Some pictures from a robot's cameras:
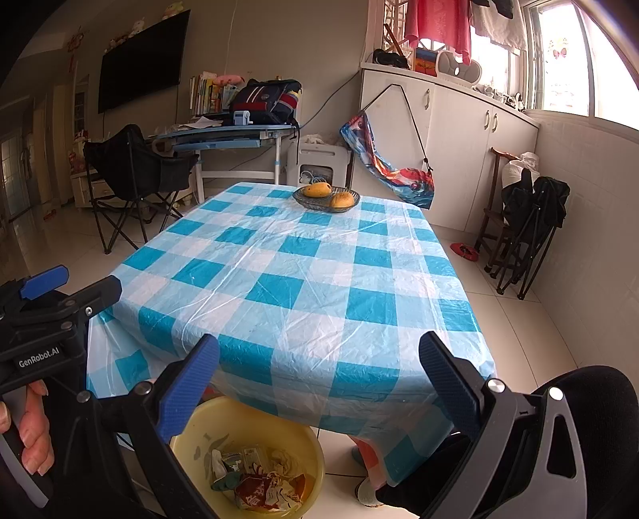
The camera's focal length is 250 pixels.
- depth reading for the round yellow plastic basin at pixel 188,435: 10 inches
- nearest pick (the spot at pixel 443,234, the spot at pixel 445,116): The spot at pixel 445,116
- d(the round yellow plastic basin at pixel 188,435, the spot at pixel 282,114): 50 inches
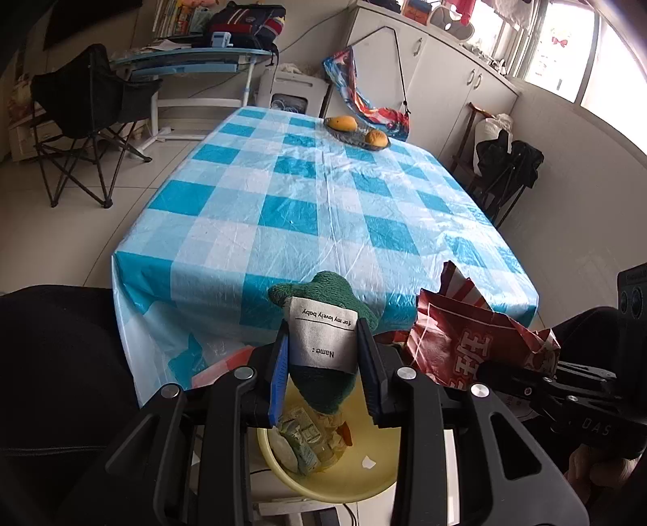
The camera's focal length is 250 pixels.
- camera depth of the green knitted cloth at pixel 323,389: 4 inches
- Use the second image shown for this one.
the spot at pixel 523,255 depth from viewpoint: 42 inches
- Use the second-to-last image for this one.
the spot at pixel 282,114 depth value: 41 inches
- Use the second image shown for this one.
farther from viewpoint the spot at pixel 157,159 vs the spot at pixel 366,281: The spot at pixel 157,159
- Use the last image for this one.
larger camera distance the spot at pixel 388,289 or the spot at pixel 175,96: The spot at pixel 175,96
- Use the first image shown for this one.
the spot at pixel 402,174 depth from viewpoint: 48 inches
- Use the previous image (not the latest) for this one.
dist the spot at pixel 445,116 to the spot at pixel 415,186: 18 inches
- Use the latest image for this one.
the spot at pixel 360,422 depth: 17 inches
